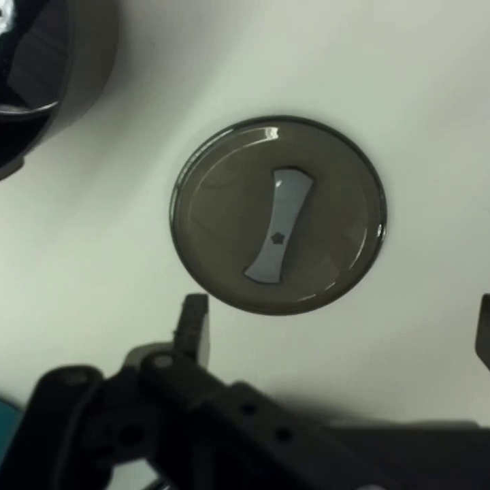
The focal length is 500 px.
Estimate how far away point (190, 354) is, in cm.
12.3
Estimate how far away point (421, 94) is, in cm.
23.1
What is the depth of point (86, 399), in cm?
10.1
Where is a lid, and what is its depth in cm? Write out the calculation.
Pixel: (278, 215)
Opposite edges: (171, 215), (386, 215)
Apparent span = 386 - 171 = 215 px
Physical span: about 11.1 cm
Depth = focal length * physical span / apparent span = 500 * 11.1 / 215 = 25.8 cm
